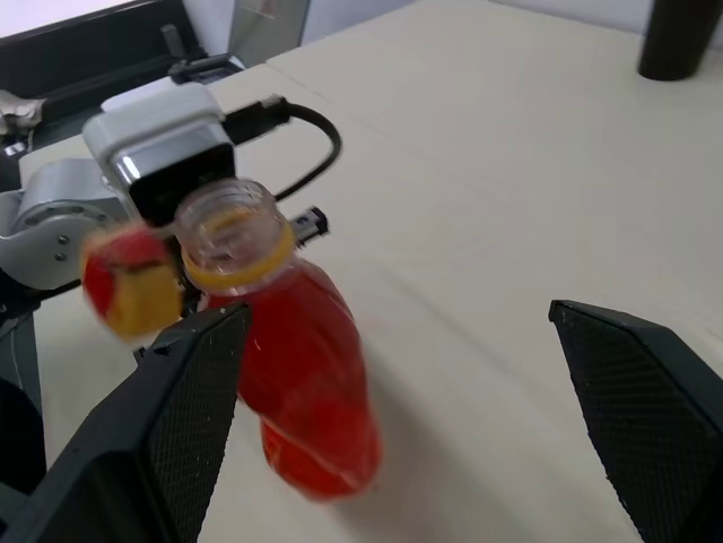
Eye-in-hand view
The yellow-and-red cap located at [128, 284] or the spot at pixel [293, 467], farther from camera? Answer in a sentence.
The spot at pixel [293, 467] lies farther out.
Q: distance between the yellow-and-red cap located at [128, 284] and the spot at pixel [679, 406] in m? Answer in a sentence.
I'd say 0.136 m.
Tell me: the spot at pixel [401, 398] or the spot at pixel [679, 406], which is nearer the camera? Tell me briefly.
Should be the spot at pixel [679, 406].
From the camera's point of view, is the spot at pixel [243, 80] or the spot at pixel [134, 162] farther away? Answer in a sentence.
The spot at pixel [243, 80] is further.
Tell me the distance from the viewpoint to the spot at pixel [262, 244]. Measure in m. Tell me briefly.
Roughly 0.124 m from the viewpoint.
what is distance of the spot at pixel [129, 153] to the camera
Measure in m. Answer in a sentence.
It's roughly 0.141 m from the lens.
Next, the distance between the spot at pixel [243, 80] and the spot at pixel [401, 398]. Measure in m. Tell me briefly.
Looks like 0.622 m.
